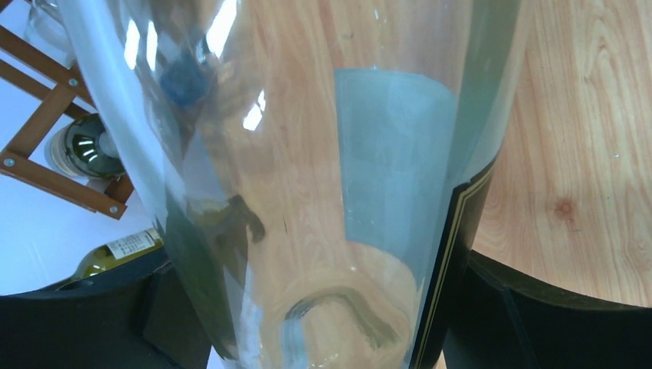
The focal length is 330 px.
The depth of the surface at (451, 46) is 23 cm.
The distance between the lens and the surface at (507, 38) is 21 cm.
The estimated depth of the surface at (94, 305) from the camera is 6 cm.
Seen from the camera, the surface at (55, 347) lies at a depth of 5 cm.
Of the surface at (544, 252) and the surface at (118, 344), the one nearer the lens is the surface at (118, 344).
